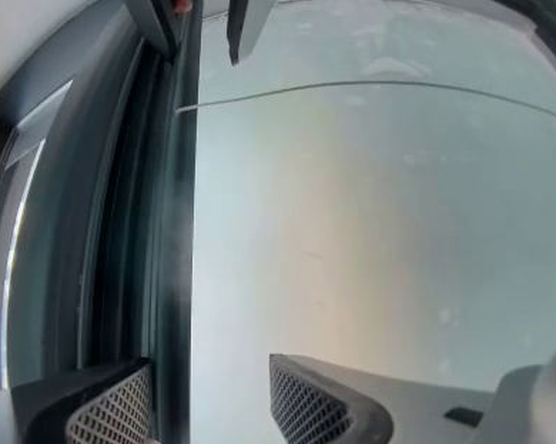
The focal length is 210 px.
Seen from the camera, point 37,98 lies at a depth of 33.0 cm.
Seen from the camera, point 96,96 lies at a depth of 10.0 cm.
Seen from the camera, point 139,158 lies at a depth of 10.7 cm.
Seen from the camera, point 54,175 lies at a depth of 7.7 cm.
